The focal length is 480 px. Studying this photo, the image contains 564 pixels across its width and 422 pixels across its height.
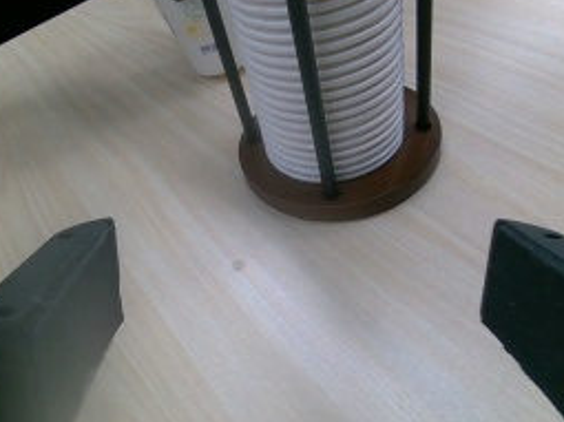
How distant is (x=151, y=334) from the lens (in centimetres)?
21.1

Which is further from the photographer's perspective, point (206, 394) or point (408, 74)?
point (408, 74)

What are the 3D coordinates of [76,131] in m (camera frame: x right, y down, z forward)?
(-0.146, -0.057, 0.334)

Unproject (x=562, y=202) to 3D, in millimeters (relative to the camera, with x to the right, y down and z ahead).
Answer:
(124, -4, 218)

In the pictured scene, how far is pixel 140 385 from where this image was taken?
19.6 centimetres

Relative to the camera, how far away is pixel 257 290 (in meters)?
0.22

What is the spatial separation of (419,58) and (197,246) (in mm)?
138

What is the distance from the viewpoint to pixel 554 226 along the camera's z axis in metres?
0.21

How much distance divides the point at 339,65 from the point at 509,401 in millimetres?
137

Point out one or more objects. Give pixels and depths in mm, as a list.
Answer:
- cup holder (341,177): 231 mm

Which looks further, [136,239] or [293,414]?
[136,239]

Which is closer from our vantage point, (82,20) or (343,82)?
(343,82)

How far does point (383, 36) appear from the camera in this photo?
19.4 centimetres

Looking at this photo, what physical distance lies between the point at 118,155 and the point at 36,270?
243 mm

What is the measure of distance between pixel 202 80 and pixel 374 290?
213 mm

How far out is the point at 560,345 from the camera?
0.08m

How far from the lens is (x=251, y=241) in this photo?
236 millimetres

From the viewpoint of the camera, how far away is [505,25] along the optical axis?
31.5 cm
